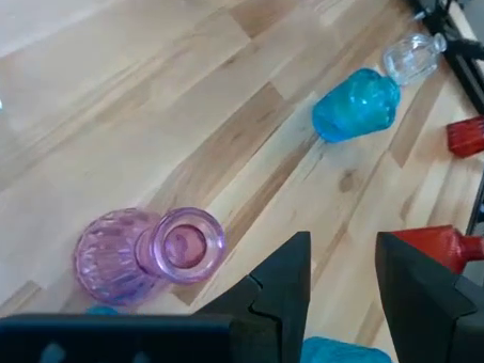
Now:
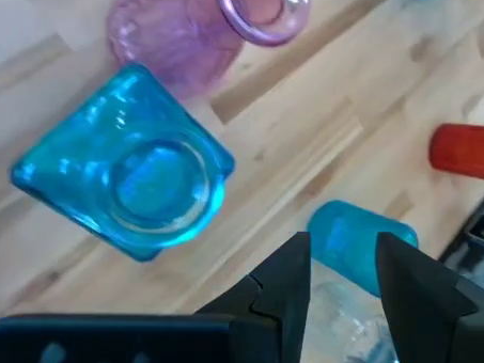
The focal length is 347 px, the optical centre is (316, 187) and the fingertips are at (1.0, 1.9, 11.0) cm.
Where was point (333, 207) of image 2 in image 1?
[312, 342]
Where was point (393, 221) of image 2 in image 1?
[364, 348]
